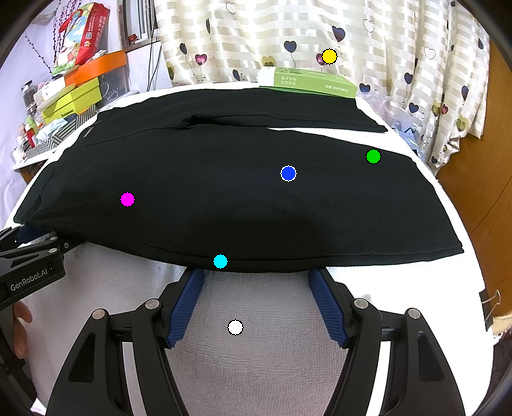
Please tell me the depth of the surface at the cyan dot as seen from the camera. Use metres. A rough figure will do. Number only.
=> 0.12
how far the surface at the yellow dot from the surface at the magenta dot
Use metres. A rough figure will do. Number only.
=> 0.67
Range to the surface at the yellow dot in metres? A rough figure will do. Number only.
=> 0.45
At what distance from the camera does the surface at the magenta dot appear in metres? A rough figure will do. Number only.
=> 0.15
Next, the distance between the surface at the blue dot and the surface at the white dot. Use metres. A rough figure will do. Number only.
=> 0.13
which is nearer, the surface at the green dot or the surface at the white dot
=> surface at the white dot
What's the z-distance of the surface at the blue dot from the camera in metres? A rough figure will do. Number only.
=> 0.17
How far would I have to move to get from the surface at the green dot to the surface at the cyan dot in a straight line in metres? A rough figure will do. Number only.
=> 0.21
